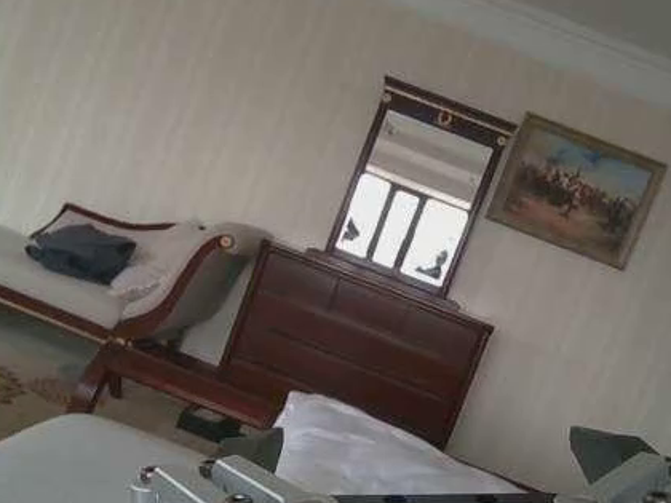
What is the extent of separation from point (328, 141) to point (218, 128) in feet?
2.00

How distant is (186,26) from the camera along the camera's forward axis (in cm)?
358.2

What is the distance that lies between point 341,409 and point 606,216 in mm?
2377

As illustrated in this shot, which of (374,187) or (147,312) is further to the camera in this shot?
(374,187)

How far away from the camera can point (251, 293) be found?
9.955ft

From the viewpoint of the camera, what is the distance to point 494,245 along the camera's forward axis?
3369 mm

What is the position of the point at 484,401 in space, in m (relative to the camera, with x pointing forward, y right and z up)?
(3.364, 0.822, -0.828)

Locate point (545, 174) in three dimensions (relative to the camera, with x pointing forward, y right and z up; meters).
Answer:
(3.333, 1.131, 0.413)

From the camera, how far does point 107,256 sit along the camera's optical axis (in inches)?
121.74

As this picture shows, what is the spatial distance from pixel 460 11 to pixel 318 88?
0.86 m

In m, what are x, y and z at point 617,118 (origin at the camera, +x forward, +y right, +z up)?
(3.298, 1.512, 0.713)

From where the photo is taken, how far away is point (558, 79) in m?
3.34

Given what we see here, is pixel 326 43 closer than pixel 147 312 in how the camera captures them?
No

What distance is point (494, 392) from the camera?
3358 mm

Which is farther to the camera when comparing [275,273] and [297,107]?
[297,107]

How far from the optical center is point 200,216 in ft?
11.69

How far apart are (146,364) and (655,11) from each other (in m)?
2.69

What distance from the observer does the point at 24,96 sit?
12.086ft

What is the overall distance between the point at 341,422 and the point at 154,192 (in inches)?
99.57

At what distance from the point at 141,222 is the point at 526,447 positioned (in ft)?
8.09

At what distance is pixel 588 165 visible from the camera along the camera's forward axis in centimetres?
330.7
